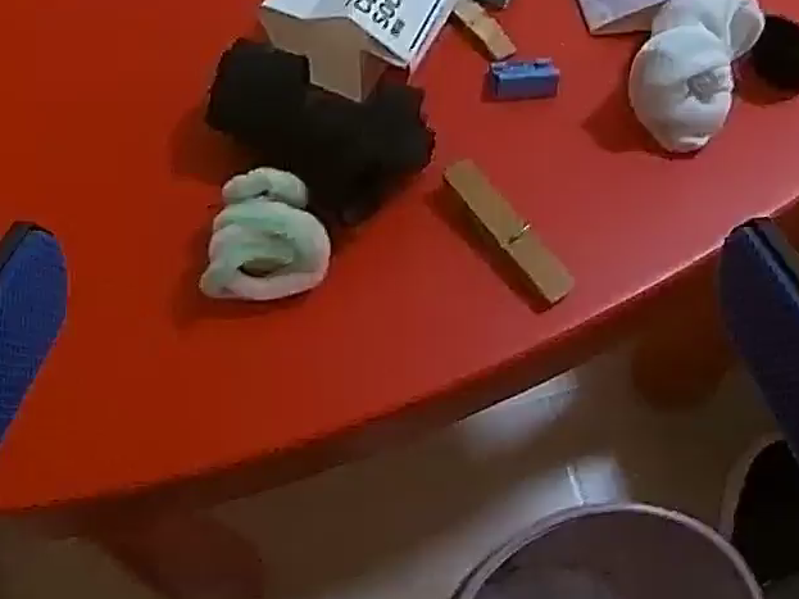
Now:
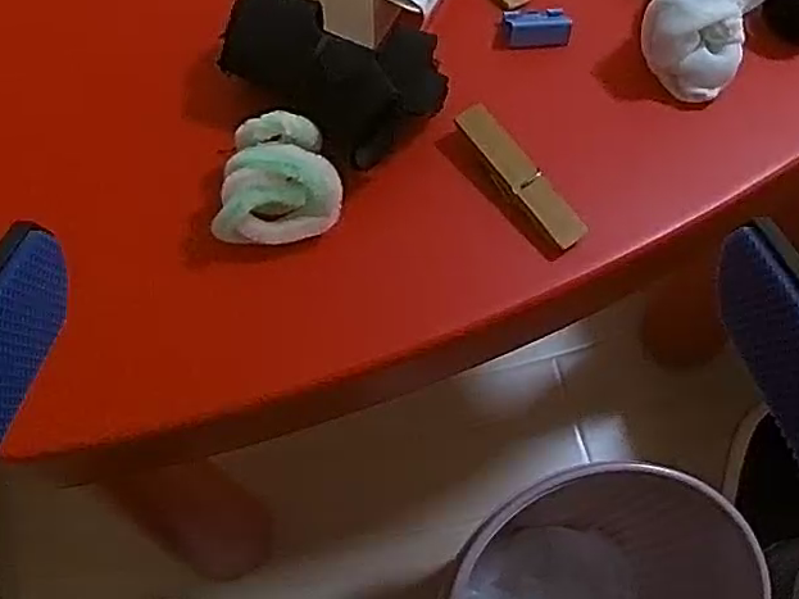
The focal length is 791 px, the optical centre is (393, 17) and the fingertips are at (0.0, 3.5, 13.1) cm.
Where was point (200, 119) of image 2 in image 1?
[187, 176]
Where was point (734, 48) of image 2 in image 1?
[722, 96]
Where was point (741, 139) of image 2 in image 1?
[730, 187]
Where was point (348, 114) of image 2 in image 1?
[335, 171]
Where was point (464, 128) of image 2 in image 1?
[452, 183]
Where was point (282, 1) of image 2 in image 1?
[269, 56]
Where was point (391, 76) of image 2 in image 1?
[378, 132]
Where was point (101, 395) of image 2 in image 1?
[90, 450]
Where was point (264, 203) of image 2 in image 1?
[252, 260]
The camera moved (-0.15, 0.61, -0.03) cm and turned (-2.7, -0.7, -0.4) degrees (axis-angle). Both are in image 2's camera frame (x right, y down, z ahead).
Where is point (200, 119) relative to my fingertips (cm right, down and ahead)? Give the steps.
Same point in image 1: (187, 176)
Lens distortion: too large to triangulate
Depth by eye ≈ 27.8 cm
Right of the camera ≈ -7.0 cm
Down from the camera ≈ 3.7 cm
From the fingertips = (right, down, depth) - fingertips = (-7.0, 3.7, 27.8) - (0.0, 3.5, 13.1) = (-7.0, 0.2, 14.7) cm
Would closing now pinch that exact spot? no
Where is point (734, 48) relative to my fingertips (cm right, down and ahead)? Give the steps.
Same point in image 1: (722, 96)
Lens distortion: too large to triangulate
Depth by eye ≈ 29.0 cm
Right of the camera ≈ 13.4 cm
Down from the camera ≈ 1.2 cm
From the fingertips = (right, down, depth) - fingertips = (13.4, 1.2, 29.0) - (0.0, 3.5, 13.1) = (13.4, -2.3, 15.9) cm
Would closing now pinch that exact spot? no
